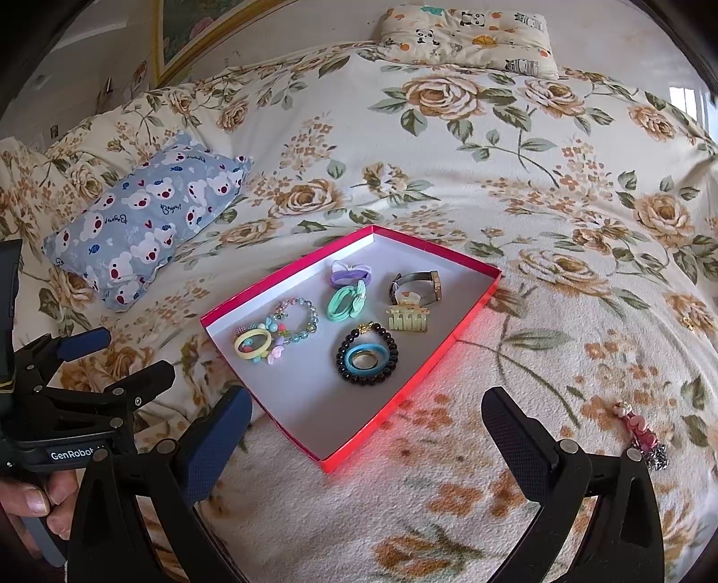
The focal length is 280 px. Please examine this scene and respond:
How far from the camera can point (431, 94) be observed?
0.453 meters

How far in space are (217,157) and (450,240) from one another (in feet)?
2.280

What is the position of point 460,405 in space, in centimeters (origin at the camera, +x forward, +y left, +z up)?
(19.6, -7.4, -7.6)

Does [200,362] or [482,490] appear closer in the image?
[482,490]

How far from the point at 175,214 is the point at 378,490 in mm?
678

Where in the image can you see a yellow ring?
[251,345]

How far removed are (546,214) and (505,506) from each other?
51.2cm

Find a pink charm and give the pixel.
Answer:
(639, 432)

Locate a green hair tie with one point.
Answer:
(345, 302)

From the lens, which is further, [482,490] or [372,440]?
[372,440]

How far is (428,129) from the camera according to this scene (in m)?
0.489

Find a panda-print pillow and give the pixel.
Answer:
(466, 35)

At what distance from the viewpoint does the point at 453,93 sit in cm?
43.8

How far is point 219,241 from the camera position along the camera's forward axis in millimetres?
569

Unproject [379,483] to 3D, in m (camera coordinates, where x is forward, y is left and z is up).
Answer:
(0.155, -0.010, -0.116)

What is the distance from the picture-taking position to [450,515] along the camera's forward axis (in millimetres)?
127

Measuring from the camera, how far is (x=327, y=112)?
1.734 feet

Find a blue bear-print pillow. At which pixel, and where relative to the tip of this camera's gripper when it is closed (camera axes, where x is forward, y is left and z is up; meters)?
(148,224), offset (0.324, 0.480, 0.221)

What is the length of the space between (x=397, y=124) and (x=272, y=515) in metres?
0.663

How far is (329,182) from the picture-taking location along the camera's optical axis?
58.1 cm

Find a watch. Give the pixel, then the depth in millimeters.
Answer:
[414, 284], 330 millimeters

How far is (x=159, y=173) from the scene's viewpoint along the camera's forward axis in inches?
19.03

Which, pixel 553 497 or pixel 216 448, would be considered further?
pixel 216 448
